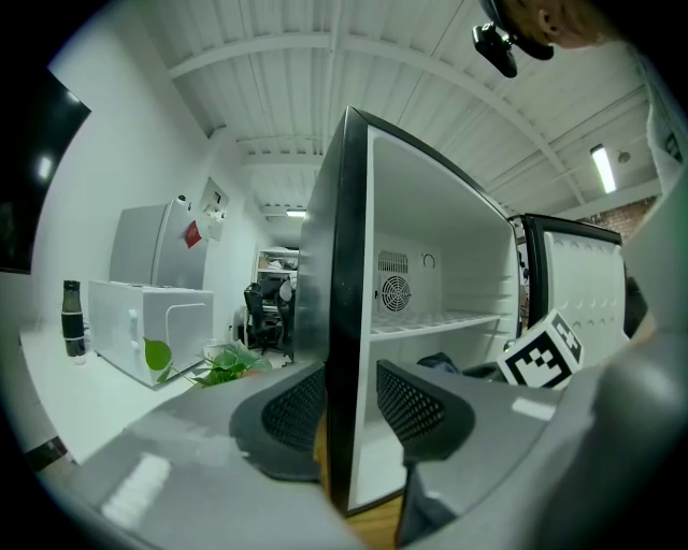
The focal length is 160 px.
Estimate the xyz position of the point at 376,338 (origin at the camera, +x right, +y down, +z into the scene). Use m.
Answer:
(0.026, 0.059, 0.154)

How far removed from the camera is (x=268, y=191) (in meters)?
2.784

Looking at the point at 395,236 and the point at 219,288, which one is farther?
the point at 219,288

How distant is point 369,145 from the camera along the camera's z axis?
0.116 meters

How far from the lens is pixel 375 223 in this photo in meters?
0.320

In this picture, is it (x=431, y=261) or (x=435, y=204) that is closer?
(x=435, y=204)

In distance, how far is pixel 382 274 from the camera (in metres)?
0.359

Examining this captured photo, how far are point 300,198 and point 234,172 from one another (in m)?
1.489

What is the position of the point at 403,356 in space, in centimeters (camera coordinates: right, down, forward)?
(13.4, 19.5, 37.8)

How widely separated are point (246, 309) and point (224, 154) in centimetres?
224.2

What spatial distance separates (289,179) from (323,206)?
305.6cm

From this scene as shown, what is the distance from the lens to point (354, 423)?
10.1 centimetres

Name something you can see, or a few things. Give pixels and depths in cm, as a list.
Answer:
- side wall (350,268): 10.3 cm

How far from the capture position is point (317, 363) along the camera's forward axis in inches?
3.73

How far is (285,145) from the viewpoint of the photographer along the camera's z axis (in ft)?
5.732

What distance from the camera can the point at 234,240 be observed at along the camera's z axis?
2.093 meters

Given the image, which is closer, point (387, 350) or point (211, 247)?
point (387, 350)

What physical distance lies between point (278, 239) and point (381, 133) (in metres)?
4.249
